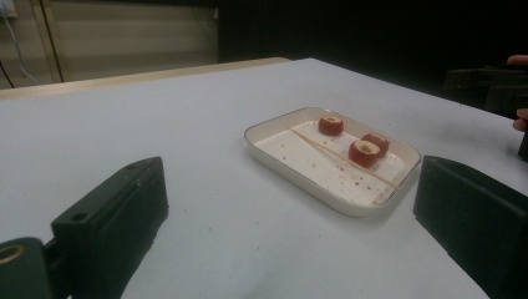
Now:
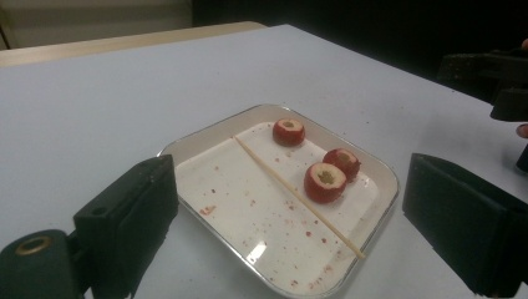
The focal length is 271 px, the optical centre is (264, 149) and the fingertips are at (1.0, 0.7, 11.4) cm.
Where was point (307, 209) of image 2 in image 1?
[355, 169]
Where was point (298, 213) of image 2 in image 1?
[347, 173]
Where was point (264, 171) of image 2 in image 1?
[317, 148]
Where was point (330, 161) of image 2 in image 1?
[367, 140]
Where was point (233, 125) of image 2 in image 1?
[288, 120]
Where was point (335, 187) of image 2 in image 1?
[373, 153]
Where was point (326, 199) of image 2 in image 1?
[368, 163]
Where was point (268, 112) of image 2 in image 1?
[312, 113]
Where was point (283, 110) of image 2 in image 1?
[324, 111]
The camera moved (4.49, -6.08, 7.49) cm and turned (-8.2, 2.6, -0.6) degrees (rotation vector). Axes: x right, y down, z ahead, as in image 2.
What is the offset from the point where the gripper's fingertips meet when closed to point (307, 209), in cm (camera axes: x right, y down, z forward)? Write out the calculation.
Match in image 1: (355, 169)
Lens distortion: small
Without the rotation = (355, 169) rotated by (8.2, -2.6, 0.6) degrees = (341, 131)
Disparity in y = 131 - 209 = -78 px
Pixels from centre = 131 - 149 = -18 px
Depth = (focal length * move down - pixels from centre * move ahead) / disparity = (271 * (-6.08) - (-18) * 7.49) / (-78) = (-1647.68 - (-134.82)) / (-78) = -1512.86 / (-78) = 19.4 cm
Right of the camera = (x - centre x) * depth / focal length = (307 - 264) * 19.4 / 271 = 3.1 cm
Down from the camera = (y - centre y) * depth / focal length = (209 - 149) * 19.4 / 271 = 4.3 cm
Offset = (right, down, depth) - fingertips = (3.1, 4.3, 19.4) - (1.0, 0.7, 11.4) = (2.1, 3.6, 8.0) cm
If I closed now, would that point be between the fingertips? no
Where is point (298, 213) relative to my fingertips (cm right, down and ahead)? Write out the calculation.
Match in image 1: (347, 173)
Lens distortion: small
Without the rotation = (347, 173) rotated by (8.2, -2.6, 0.6) degrees = (333, 135)
Disparity in y = 135 - 213 = -78 px
Pixels from centre = 135 - 149 = -14 px
Depth = (focal length * move down - pixels from centre * move ahead) / disparity = (271 * (-6.08) - (-14) * 7.49) / (-78) = (-1647.68 - (-104.86)) / (-78) = -1542.82 / (-78) = 19.8 cm
Right of the camera = (x - centre x) * depth / focal length = (298 - 264) * 19.8 / 271 = 2.5 cm
Down from the camera = (y - centre y) * depth / focal length = (213 - 149) * 19.8 / 271 = 4.7 cm
Offset = (right, down, depth) - fingertips = (2.5, 4.7, 19.8) - (1.0, 0.7, 11.4) = (1.5, 4.0, 8.4) cm
If I closed now, would that point be between the fingertips? no
